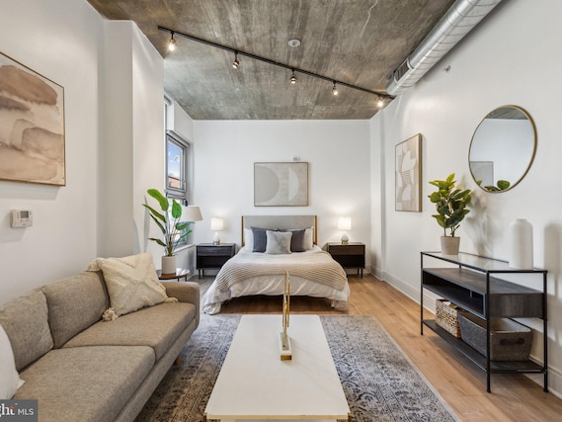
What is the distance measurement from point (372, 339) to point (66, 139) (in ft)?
10.4

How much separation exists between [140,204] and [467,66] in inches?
139

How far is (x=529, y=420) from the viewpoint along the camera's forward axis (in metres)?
1.68

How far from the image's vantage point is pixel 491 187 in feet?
8.05

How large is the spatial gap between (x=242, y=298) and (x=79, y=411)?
2978 millimetres

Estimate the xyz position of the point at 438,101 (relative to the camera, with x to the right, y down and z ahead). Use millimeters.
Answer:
(1828, -1274, 3289)

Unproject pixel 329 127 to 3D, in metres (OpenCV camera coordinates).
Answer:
(0.95, -1.62, 5.55)

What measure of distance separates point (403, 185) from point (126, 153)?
3.58 metres

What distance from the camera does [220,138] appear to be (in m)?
5.56

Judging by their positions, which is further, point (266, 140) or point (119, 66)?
point (266, 140)

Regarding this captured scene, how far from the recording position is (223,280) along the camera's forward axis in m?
3.52

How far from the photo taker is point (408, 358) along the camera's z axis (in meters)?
2.40

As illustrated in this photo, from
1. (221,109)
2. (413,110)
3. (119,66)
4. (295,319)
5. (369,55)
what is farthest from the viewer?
(221,109)

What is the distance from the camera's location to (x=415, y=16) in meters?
2.59

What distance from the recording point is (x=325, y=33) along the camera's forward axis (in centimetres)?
284

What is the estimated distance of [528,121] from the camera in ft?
6.85

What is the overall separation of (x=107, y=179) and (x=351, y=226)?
4.01m

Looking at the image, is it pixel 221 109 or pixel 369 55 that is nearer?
pixel 369 55

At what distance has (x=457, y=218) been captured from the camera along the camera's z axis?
2593 mm

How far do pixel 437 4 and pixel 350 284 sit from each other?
384cm

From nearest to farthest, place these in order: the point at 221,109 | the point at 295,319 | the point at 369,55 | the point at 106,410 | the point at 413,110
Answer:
the point at 106,410, the point at 295,319, the point at 369,55, the point at 413,110, the point at 221,109

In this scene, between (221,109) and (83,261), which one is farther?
(221,109)

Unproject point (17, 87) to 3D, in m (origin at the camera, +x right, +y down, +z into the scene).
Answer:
(-1.64, -0.77, 1.80)
